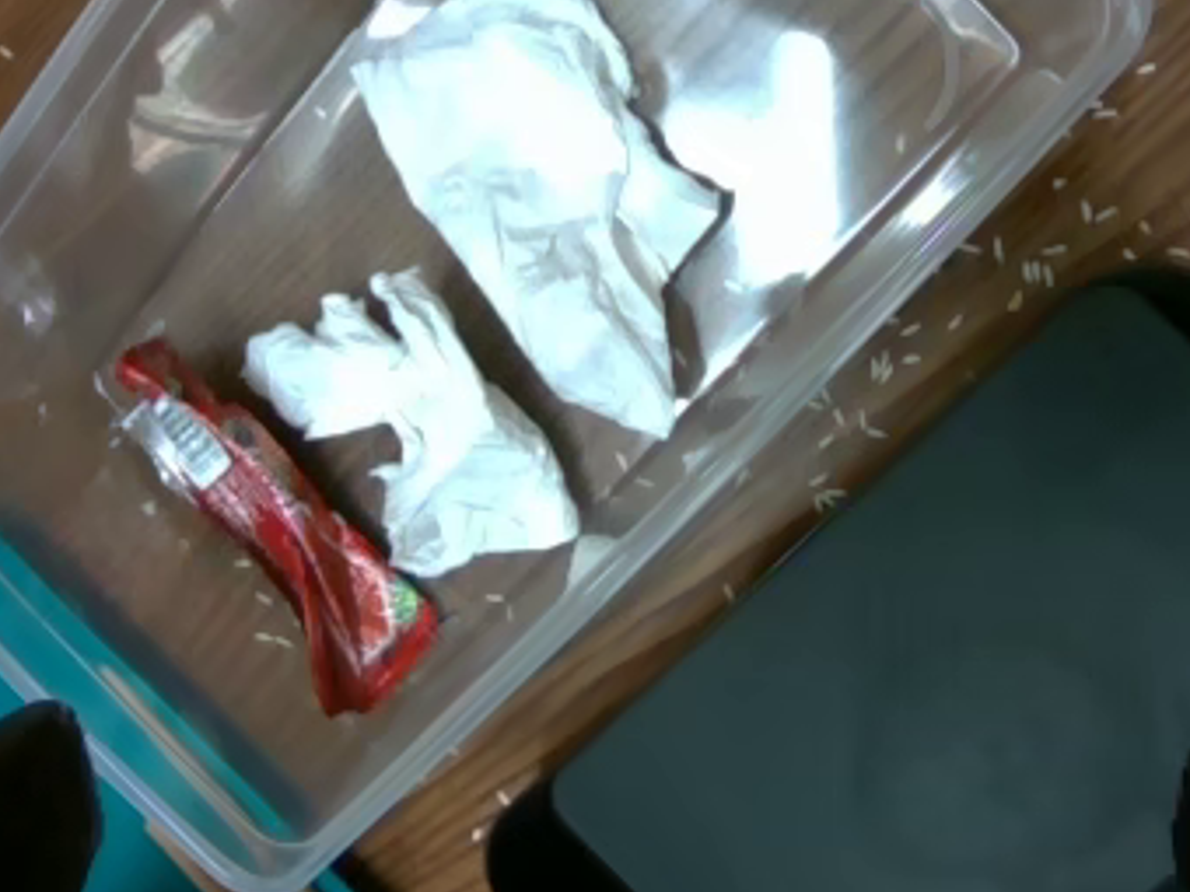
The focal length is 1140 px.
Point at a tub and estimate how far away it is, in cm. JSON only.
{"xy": [12, 327], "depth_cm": 34.1}
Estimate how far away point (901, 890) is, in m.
0.36
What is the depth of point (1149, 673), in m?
0.33
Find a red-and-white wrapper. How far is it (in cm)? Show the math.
Position in the image: (278, 515)
Edge pixels: (154, 340), (399, 685)
Span in the image = √((399 - 154)² + (685 - 340)²) = 423 px
True span ≈ 13.7 cm
Distance from the camera = focal length × true span / span in the image = 1140 × 13.7 / 423 = 36.9 cm
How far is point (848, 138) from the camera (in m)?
0.33
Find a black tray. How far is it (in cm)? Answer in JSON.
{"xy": [1100, 673], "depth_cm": 33.4}
